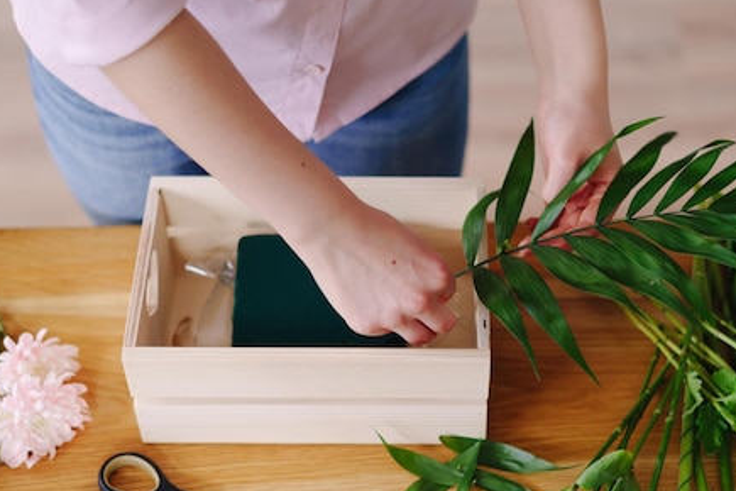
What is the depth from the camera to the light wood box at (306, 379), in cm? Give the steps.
Edges: (126, 319), (490, 319)
Actual size parallel to the image plane ~ 33.3 cm
Size in pixels = 490 - 126 = 364 px
Focal length ~ 1190 px
Depth = focal length * actual size / size in pixels = 1190 * 33.3 / 364 = 108.9 cm
